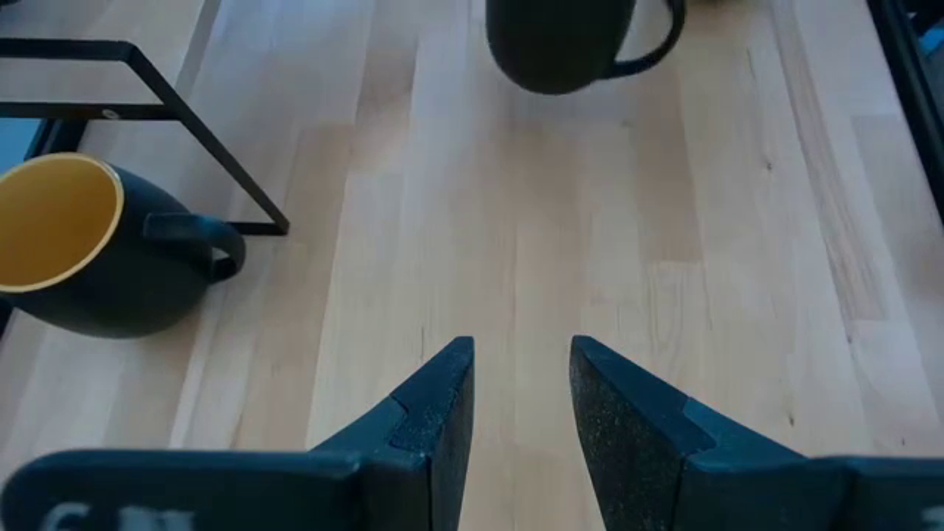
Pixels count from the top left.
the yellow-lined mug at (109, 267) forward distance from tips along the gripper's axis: 15 centimeters.
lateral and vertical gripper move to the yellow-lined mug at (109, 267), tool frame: 21 centimeters left / 3 centimeters down.
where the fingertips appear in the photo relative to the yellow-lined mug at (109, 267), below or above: Below.
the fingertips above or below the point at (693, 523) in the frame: Above.
